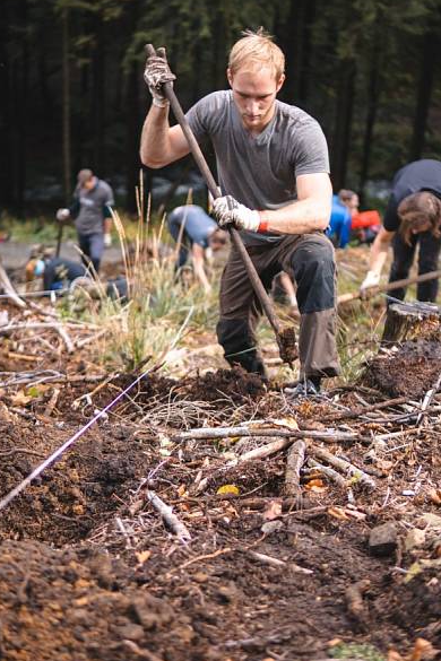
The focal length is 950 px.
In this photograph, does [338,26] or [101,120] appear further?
[101,120]

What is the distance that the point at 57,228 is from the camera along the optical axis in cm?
1624

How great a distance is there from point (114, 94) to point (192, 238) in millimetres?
21065

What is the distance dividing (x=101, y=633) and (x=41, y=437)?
5.08ft

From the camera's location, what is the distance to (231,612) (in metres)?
2.59

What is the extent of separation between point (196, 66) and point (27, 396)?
13.7 meters

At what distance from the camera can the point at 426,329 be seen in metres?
4.89

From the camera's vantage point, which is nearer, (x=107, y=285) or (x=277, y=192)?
(x=277, y=192)

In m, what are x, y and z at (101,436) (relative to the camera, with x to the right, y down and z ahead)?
(-0.48, 0.42, 3.78)

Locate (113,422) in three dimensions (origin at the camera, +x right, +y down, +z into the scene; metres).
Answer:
(-0.47, 0.40, 4.18)

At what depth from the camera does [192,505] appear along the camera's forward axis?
3.30 m

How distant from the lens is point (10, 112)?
2090cm

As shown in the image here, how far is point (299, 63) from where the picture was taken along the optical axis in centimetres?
1798

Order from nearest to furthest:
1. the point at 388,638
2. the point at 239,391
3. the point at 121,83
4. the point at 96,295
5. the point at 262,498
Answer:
the point at 388,638 < the point at 262,498 < the point at 239,391 < the point at 96,295 < the point at 121,83

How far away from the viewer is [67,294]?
26.4 ft

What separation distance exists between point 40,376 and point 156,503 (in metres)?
2.09

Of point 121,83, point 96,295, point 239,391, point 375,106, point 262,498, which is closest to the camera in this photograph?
point 262,498

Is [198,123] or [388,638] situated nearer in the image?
[388,638]

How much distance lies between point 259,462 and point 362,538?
0.64 meters

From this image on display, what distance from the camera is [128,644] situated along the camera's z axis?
2.32m

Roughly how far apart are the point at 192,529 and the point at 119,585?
0.52m

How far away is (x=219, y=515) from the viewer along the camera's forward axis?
10.5ft

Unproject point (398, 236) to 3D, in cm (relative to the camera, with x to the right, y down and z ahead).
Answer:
(133, -70, 708)
